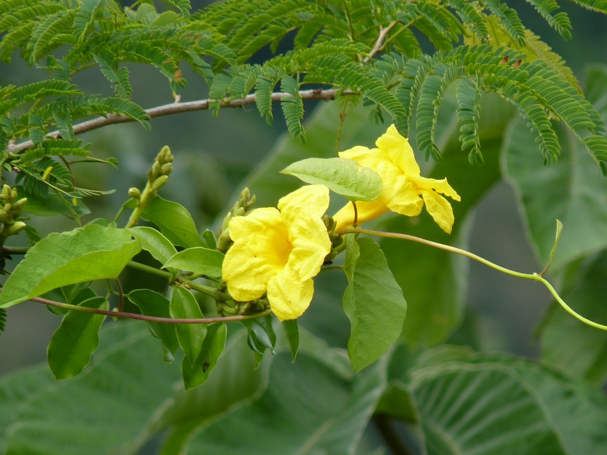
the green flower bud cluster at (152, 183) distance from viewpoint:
49 centimeters
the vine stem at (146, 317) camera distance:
46 centimeters
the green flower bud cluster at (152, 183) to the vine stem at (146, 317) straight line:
7 centimeters
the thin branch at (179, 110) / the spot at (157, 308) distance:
12 centimeters
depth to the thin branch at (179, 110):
52 centimeters
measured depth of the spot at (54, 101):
51 centimeters
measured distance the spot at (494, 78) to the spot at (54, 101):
23 centimeters
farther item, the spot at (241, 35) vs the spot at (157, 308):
The spot at (241, 35)
